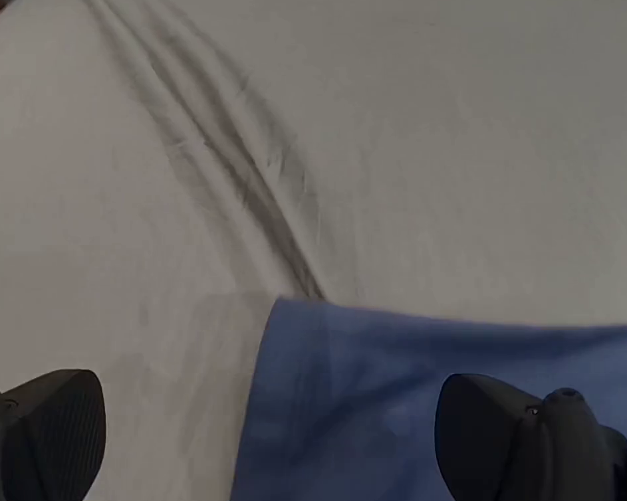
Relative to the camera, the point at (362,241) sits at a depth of 17.5cm.
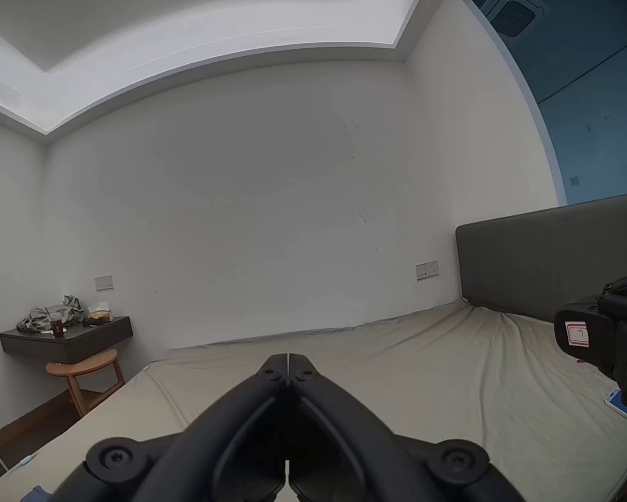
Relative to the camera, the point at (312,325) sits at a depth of 147.6cm.
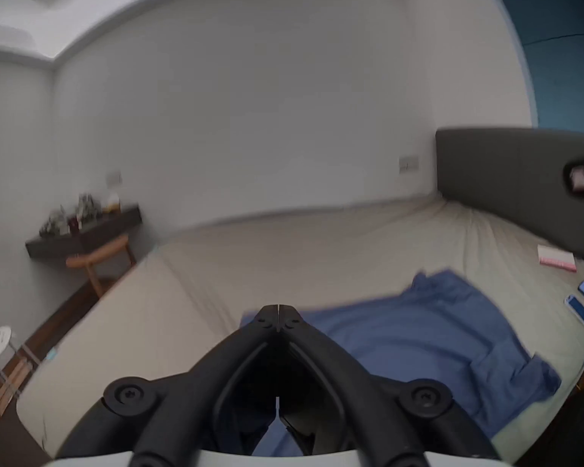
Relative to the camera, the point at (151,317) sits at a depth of 57.3cm.
